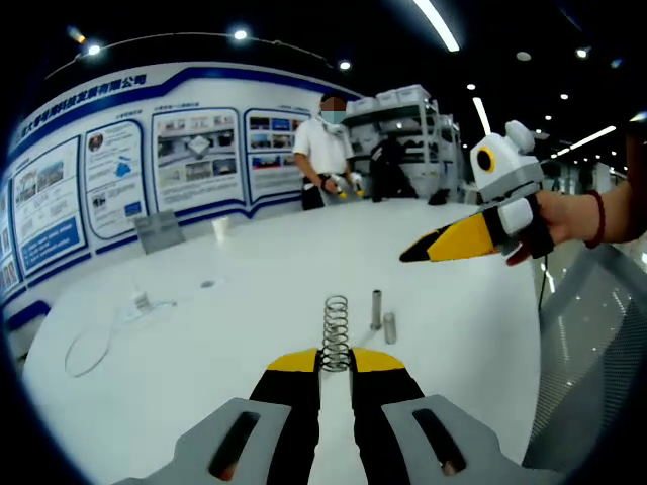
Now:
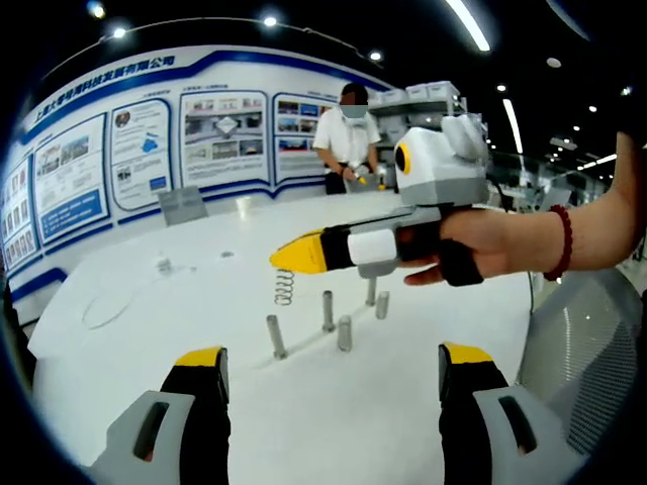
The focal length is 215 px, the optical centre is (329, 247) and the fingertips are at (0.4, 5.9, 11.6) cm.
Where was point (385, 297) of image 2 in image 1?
[391, 319]
